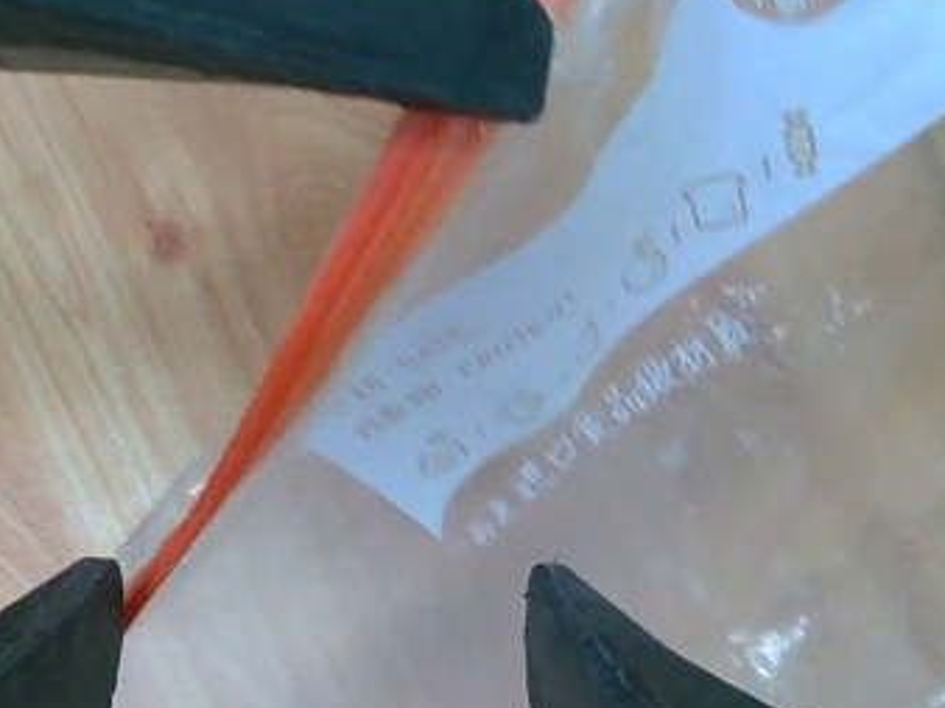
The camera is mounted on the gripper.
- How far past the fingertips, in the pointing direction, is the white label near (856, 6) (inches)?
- ~2.2 inches
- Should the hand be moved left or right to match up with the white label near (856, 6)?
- Right
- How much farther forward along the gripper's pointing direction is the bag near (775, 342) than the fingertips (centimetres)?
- ~16.1 centimetres
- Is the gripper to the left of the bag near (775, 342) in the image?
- Yes
